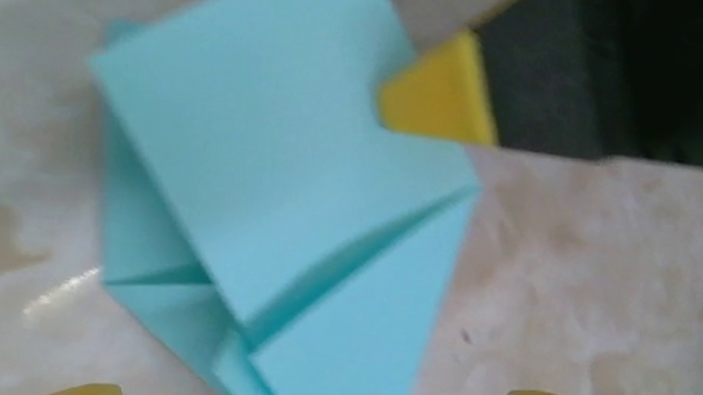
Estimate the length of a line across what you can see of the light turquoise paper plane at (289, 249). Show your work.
Physical span ≈ 12.4 cm
Endpoints: (142, 321), (468, 164)
Span in the image = √((468 − 142)² + (321 − 164)²) = 362 px
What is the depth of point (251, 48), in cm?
17.8
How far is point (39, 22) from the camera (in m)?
0.213
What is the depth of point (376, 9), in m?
0.190
